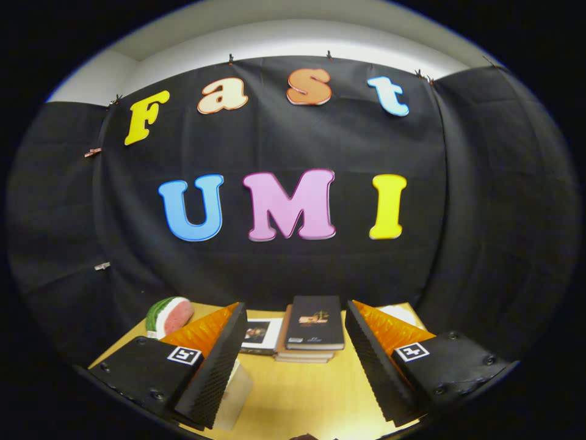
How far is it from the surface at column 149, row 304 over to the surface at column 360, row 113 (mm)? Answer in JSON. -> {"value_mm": 1597}
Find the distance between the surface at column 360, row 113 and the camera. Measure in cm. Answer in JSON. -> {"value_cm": 70.6}
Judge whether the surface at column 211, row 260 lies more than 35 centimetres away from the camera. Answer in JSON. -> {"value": true}
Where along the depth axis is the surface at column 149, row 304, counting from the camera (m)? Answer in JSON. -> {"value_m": 0.872}
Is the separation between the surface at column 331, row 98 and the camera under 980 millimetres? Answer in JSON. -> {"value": true}
